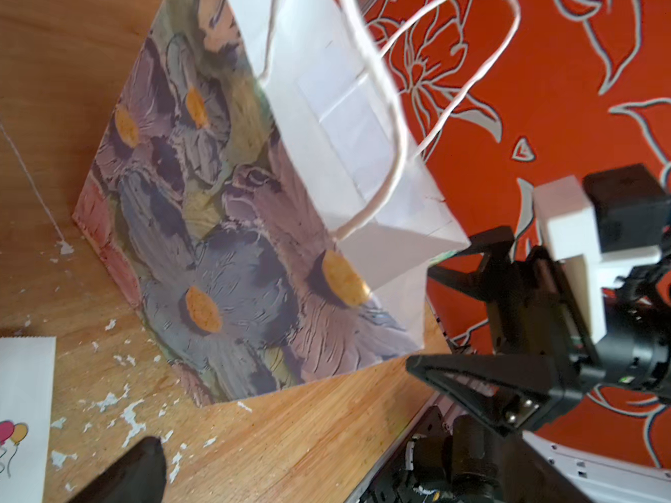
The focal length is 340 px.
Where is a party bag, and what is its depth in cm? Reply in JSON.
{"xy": [235, 167], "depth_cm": 16.9}
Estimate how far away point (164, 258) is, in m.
0.251
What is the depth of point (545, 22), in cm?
55.0
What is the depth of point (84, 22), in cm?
40.3
